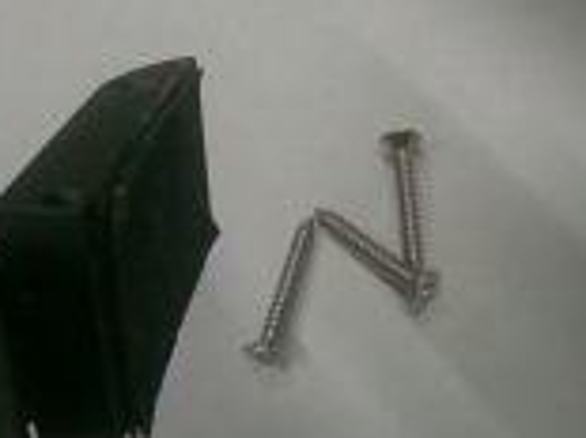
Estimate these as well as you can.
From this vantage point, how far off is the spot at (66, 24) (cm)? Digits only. 17.3
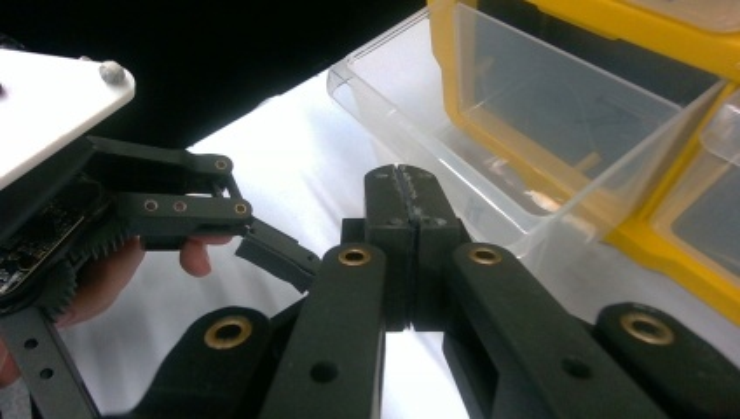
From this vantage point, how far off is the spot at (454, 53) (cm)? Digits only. 21.4
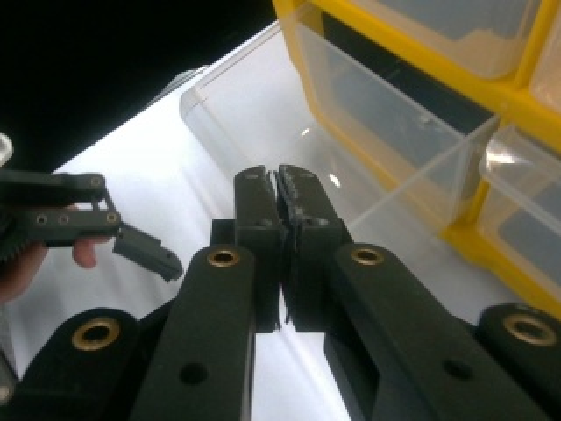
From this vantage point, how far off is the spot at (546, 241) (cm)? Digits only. 16.9
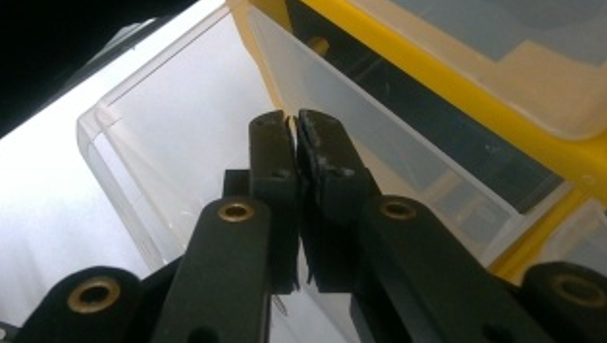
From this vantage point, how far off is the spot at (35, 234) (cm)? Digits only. 23.8
